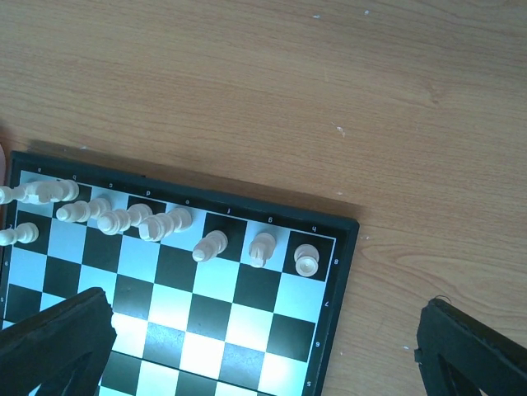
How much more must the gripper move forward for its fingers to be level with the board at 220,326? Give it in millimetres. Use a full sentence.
Along where the gripper points, the separation between its tips and the board at 220,326 is 106 millimetres.
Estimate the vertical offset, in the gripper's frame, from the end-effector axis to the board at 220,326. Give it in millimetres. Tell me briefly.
Move 122 millimetres down.
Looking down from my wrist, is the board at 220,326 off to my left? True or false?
true
